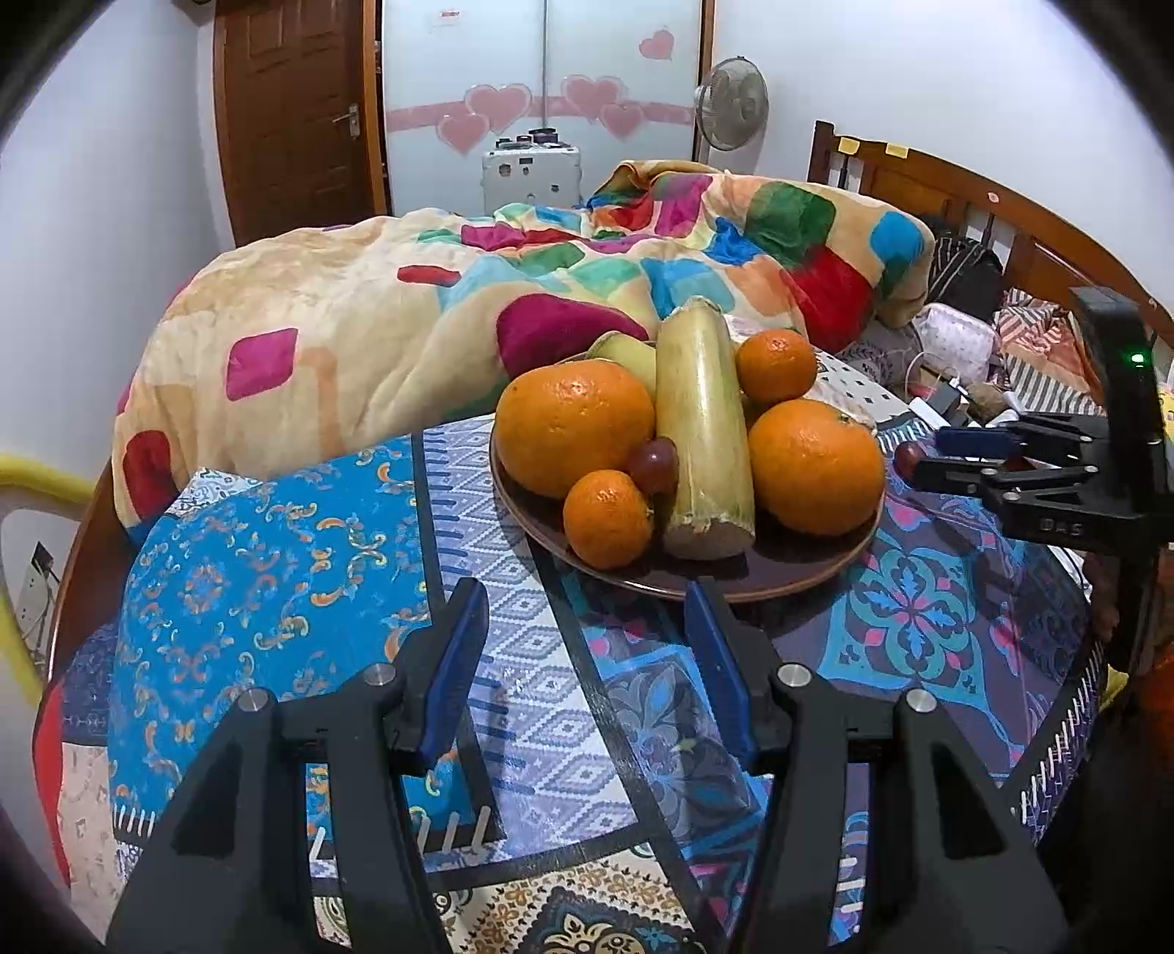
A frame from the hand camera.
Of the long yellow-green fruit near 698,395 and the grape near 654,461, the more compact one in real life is the grape.
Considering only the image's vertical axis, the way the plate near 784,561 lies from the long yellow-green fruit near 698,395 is down.
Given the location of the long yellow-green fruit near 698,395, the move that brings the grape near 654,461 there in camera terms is 20 mm right, 25 mm up and 17 mm forward.
